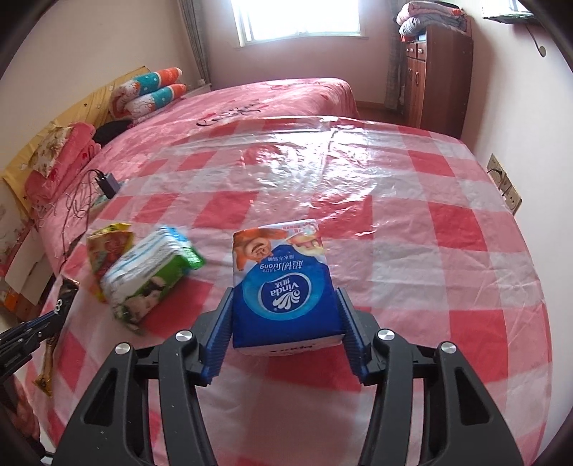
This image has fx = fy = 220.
The z-distance from the camera to the blue tissue pack at (282,286) is 4.1 inches.
The scene depth at the spot at (422,209) is 7.0 inches.
The range from the camera to the spot at (279,381) is 4.2 inches.
